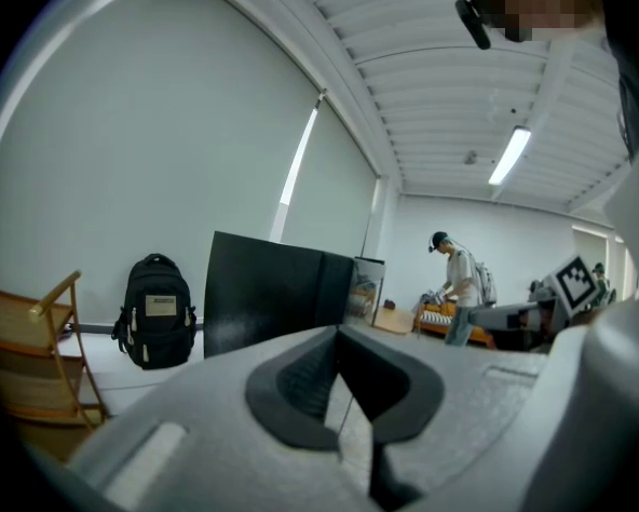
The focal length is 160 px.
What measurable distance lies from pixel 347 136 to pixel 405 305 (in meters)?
3.583

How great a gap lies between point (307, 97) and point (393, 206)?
9.487ft

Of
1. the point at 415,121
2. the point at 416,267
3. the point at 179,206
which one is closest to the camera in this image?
the point at 179,206

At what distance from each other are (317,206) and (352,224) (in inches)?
35.82

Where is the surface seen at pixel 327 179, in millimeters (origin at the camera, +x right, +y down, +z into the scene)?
(86, -861, 1724)

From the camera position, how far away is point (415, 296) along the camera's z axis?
3.354m

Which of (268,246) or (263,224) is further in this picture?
(263,224)

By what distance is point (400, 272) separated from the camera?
3.551 meters

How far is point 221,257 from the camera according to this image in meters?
0.392

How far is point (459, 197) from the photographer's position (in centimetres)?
285.5

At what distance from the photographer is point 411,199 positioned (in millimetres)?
3556

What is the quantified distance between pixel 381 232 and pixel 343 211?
1179 mm

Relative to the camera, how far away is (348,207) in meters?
2.219

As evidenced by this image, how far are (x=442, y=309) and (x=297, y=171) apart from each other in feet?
11.938

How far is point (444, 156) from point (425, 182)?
1024 millimetres

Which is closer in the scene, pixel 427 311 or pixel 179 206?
pixel 179 206

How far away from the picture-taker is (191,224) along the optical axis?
0.788 metres

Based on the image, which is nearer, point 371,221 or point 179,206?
point 179,206

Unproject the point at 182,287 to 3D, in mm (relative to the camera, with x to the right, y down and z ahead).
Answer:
(-694, 168, 698)

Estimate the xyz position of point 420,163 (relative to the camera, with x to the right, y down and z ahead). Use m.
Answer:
(1.993, -1.829, 2.608)

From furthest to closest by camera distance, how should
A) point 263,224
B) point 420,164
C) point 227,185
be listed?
point 420,164 > point 263,224 > point 227,185

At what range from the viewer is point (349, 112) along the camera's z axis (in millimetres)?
1641

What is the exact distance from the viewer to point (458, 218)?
9.867 ft
